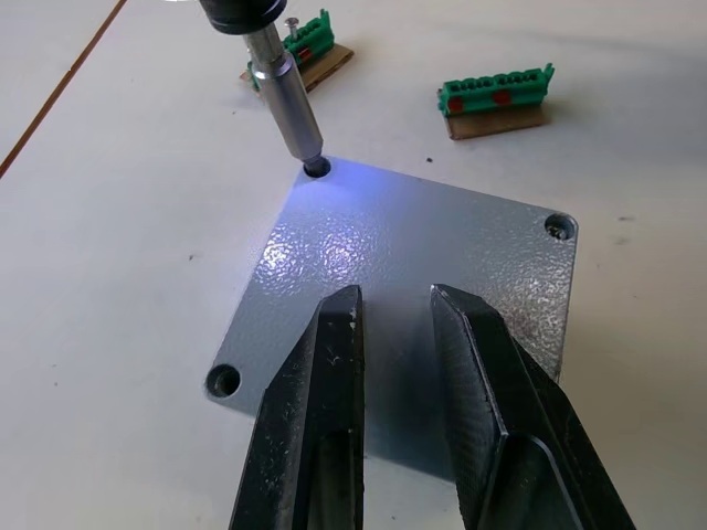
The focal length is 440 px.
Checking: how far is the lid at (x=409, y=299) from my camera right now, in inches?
The depth of the lid at (x=409, y=299) is 4.1 inches.
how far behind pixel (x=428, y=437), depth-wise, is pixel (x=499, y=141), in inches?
Along the optical axis, pixel (x=499, y=141) is offset behind pixel (x=428, y=437) by 4.1 inches.
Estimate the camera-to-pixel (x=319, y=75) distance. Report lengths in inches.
Pixel (x=319, y=75) sits 8.3 inches from the camera.
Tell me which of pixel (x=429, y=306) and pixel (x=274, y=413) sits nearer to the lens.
Of pixel (x=429, y=306) and pixel (x=274, y=413), nearest the camera position is pixel (x=274, y=413).
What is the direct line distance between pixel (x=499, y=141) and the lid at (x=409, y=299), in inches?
The direct distance between pixel (x=499, y=141) and the lid at (x=409, y=299) works out to 4.8 inches.
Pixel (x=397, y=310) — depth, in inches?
Along the camera's viewing axis, pixel (x=397, y=310) is 4.1 inches out.
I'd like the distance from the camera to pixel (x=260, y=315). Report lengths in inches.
Pixel (x=260, y=315) has a depth from the camera of 4.2 inches.
